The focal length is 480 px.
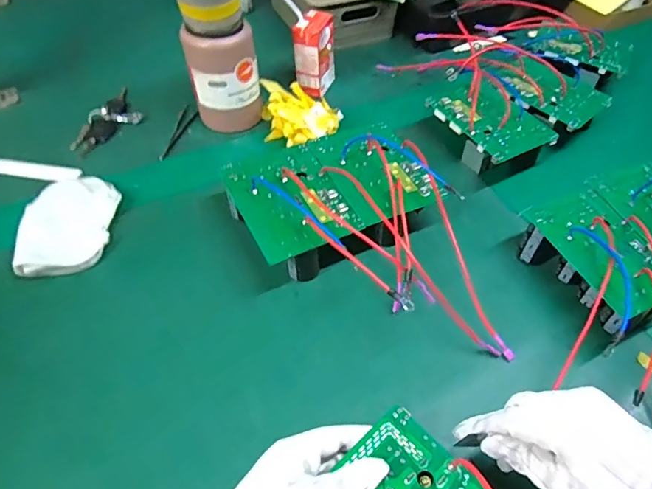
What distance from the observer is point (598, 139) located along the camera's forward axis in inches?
26.64

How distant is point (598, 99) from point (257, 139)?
493mm

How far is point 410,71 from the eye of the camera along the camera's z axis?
0.787 meters

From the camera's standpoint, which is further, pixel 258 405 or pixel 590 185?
pixel 590 185

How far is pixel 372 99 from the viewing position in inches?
30.80

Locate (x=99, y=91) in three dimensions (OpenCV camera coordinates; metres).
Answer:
(-0.334, -0.229, 0.758)

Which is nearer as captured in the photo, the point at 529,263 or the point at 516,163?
the point at 529,263

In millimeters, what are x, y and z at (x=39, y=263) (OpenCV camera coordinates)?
(-290, 19, 527)

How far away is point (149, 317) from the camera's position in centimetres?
49.4

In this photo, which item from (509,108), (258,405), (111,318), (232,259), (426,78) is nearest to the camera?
(258,405)

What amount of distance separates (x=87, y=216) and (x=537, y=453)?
1.675 feet

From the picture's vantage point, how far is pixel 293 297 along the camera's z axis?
512mm

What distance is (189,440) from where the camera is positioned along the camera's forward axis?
0.423 meters

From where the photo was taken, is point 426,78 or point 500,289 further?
point 426,78

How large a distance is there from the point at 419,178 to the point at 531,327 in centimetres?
20.7

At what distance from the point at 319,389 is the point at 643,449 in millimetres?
268

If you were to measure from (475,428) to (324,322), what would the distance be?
0.197 meters

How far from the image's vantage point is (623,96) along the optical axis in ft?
2.324

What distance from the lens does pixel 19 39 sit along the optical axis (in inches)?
33.87

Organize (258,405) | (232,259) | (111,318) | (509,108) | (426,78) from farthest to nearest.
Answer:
1. (426,78)
2. (509,108)
3. (232,259)
4. (111,318)
5. (258,405)

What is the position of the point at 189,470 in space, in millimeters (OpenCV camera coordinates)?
(-109, 186, 408)

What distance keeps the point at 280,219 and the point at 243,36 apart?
271 millimetres

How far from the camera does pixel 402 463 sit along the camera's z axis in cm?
35.0
